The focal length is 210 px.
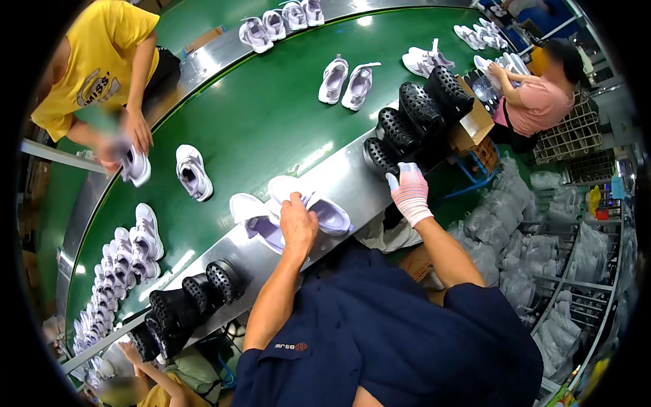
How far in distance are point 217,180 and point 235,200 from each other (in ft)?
0.489

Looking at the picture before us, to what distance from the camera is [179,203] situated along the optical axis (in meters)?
0.587

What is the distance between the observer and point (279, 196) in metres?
0.562

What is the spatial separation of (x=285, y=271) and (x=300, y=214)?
0.130m

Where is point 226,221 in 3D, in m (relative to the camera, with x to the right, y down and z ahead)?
(-0.348, 0.050, 0.610)

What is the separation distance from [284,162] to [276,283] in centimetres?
41.8

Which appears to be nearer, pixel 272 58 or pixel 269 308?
pixel 269 308

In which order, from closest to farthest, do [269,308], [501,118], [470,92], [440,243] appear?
1. [269,308]
2. [440,243]
3. [470,92]
4. [501,118]

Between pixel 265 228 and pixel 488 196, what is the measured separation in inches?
66.31

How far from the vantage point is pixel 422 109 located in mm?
439

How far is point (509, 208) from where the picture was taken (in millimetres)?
1142

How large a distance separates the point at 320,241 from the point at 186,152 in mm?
545

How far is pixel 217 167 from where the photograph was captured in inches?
24.27

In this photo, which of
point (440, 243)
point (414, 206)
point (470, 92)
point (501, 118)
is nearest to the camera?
point (440, 243)

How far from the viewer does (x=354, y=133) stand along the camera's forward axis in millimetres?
714

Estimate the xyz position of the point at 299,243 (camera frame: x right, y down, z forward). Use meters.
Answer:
(-0.071, 0.078, 0.424)

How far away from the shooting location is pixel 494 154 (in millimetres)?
907

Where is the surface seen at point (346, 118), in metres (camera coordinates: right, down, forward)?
(0.045, -0.310, 0.694)

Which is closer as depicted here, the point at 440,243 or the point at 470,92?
the point at 440,243

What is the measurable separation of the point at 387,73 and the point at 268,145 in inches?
22.55

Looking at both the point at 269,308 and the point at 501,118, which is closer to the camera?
the point at 269,308

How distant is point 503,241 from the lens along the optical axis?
1195 mm

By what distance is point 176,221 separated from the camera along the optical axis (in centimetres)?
59.4
